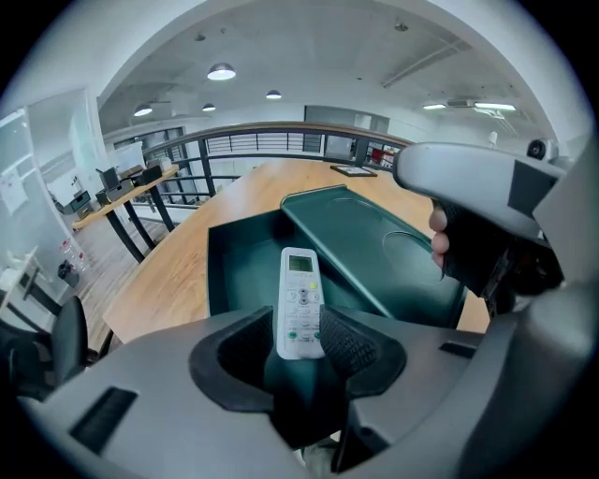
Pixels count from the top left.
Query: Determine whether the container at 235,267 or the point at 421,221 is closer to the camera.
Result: the container at 235,267
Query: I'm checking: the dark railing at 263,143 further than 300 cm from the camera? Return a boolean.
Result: true
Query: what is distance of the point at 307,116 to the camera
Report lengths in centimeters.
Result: 517.5 cm
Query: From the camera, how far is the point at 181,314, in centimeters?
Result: 14.6 cm
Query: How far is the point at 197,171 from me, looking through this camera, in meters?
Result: 6.579 m
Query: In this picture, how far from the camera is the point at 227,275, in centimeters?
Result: 20.7 cm
